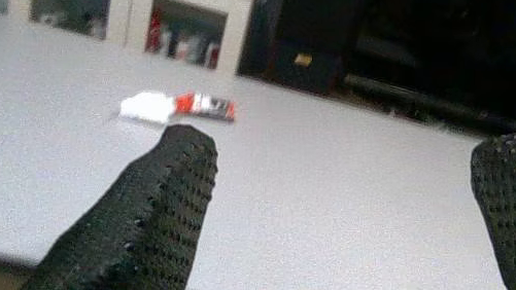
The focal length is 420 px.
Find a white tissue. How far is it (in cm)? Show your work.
Pixel: (149, 107)
Edge pixels: (145, 121), (150, 91)
Apparent size = √((150 − 145)² + (121 − 91)²) = 30 px
Actual size ≈ 4.2 cm
Distance = focal length × actual size ÷ apparent size = 420 × 4.2 ÷ 30 = 58.8 cm
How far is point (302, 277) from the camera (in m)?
0.342
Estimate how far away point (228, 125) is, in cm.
62.1
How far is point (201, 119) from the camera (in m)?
0.619
